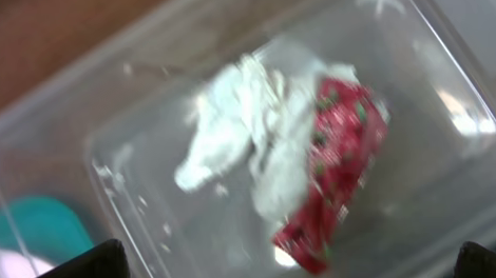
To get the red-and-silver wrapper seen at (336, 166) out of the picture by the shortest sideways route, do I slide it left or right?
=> right
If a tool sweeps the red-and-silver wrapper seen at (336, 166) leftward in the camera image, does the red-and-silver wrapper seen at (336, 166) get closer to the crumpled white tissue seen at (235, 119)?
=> yes
